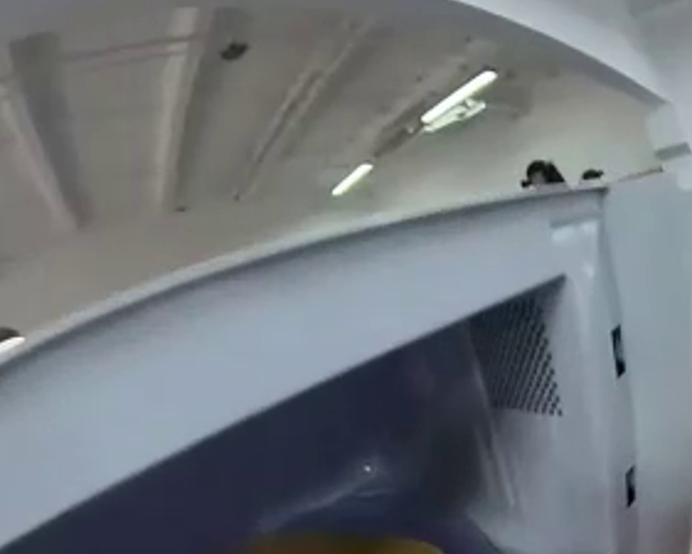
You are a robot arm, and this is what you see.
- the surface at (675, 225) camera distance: 12.0 centimetres.
